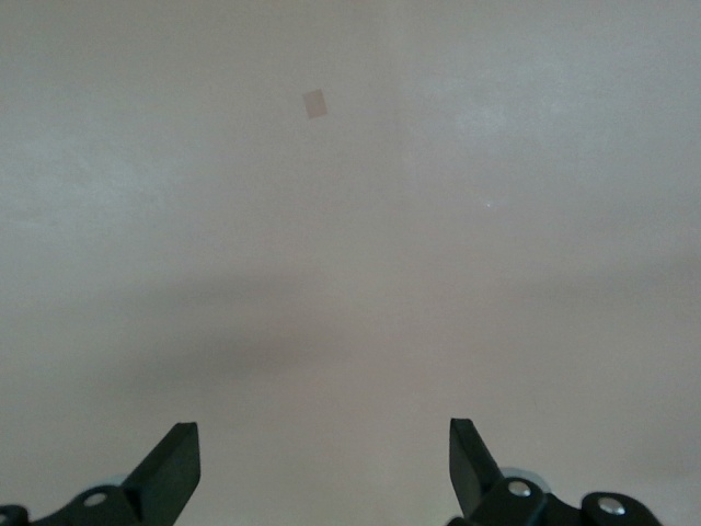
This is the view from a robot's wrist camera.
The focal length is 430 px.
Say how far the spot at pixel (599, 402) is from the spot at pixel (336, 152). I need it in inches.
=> approx. 19.5 inches
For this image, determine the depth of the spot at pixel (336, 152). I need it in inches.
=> approx. 20.5 inches
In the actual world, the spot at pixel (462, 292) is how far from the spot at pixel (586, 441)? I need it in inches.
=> approx. 11.4 inches
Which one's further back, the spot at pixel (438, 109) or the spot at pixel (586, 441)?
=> the spot at pixel (586, 441)
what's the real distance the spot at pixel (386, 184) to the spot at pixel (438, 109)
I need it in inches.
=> approx. 4.3 inches
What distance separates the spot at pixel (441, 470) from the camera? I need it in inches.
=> approx. 24.0 inches
